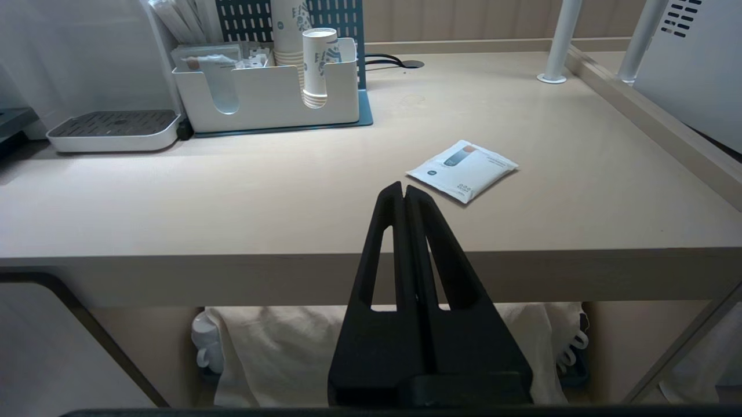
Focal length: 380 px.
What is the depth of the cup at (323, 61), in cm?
57.5
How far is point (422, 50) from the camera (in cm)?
91.5
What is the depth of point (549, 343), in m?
0.683
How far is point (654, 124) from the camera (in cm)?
56.9
